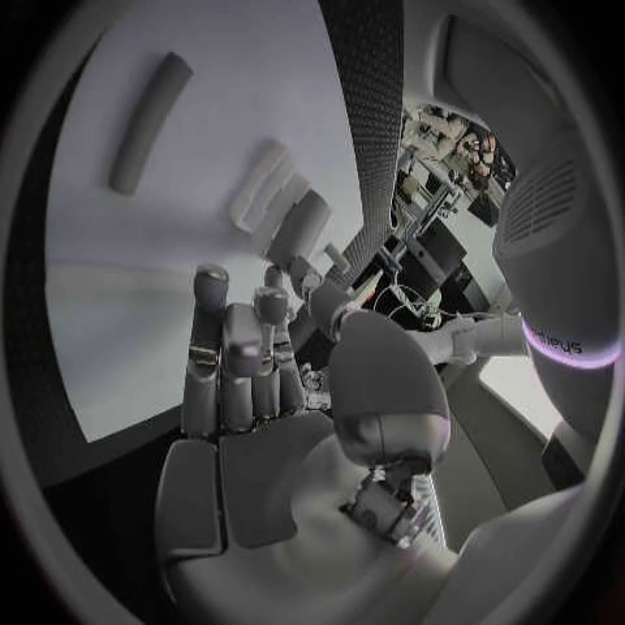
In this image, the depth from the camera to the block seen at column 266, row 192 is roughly 11.5 cm.
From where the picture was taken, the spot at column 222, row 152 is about 7.9 cm away.
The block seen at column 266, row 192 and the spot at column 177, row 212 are 6.3 cm apart.
